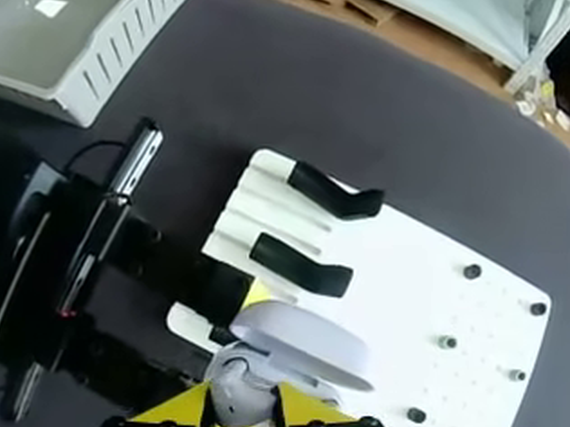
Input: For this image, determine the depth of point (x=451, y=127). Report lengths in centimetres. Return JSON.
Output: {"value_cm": 33.0}
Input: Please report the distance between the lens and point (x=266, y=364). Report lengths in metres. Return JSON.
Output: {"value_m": 0.104}
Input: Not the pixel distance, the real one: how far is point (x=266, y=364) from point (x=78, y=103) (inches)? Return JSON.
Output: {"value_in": 10.7}
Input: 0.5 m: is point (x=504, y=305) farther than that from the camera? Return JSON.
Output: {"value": false}
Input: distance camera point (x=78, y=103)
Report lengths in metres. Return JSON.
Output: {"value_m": 0.273}
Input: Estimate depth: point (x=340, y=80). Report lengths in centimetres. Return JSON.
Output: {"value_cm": 33.5}
